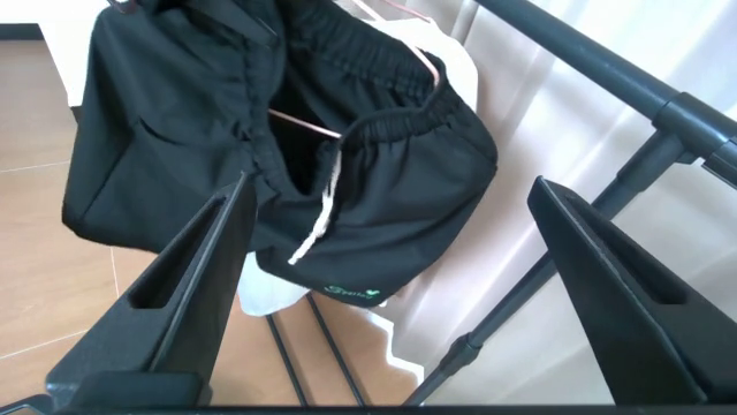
Distance (the point at (101,274), the point at (58,197)) (mm)	390
Distance (the point at (52,294), the point at (260,355)) (mm)	658
Distance (the point at (36,324), the point at (61,314)) (mm)	60
depth reading for the point at (260,355) (mm)	1207
the point at (61,314) depth value (mm)	1089
